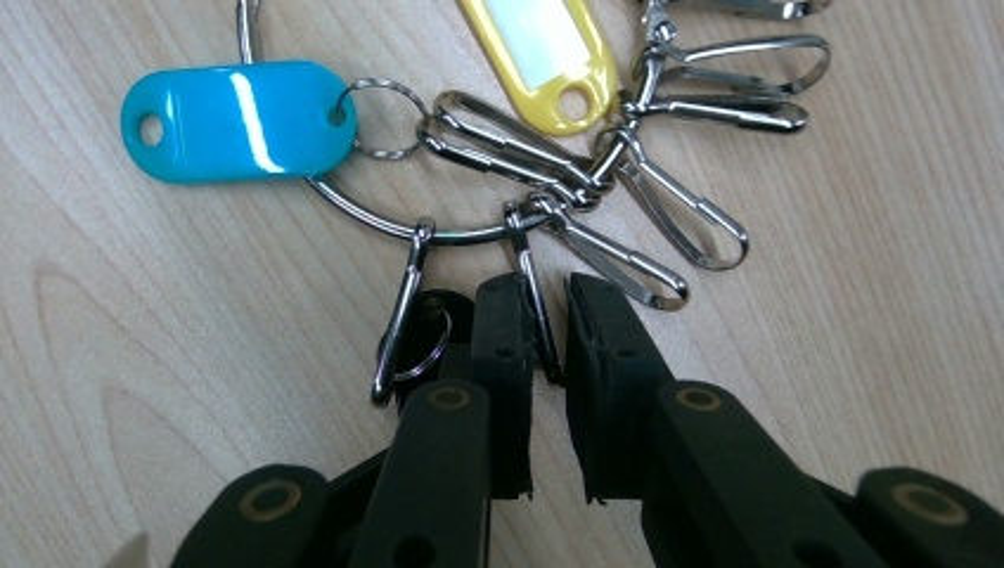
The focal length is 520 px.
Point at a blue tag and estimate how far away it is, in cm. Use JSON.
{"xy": [240, 121], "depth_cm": 9.7}
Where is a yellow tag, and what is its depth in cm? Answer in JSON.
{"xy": [538, 53], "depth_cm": 10.3}
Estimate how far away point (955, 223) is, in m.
0.114
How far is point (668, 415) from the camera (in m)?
0.065
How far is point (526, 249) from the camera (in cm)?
10.8
